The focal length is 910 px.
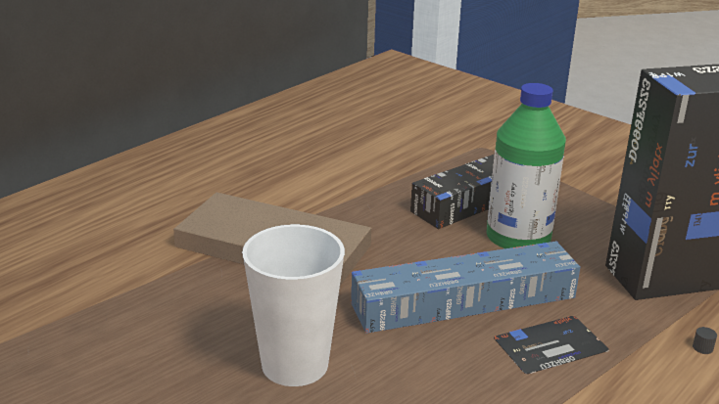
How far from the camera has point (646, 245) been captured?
820 mm

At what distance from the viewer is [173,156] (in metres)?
1.091

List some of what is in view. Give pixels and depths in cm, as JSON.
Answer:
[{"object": "cup", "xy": [294, 301], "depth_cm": 68.2}, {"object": "box", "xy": [711, 178], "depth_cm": 80.0}, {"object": "bottle", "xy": [526, 172], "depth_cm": 87.6}]

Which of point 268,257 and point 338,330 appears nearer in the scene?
point 268,257

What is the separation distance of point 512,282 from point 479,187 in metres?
0.174

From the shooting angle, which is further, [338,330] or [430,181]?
[430,181]

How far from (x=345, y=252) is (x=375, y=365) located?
14.3 cm

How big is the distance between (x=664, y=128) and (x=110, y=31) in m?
0.665

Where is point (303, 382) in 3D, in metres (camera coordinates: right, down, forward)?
(-0.045, 0.146, 0.734)

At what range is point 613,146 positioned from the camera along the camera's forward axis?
45.07 inches

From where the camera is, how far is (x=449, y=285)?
80.2cm

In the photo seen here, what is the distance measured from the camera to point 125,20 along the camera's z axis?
1.107 metres

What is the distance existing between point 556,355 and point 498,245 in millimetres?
178

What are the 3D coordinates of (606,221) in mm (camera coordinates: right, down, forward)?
(268, 21, 978)

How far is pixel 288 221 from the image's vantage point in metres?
0.918

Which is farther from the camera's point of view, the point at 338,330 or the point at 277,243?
the point at 338,330

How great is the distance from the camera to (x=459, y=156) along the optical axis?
1.109 metres

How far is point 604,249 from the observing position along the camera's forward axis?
928 millimetres
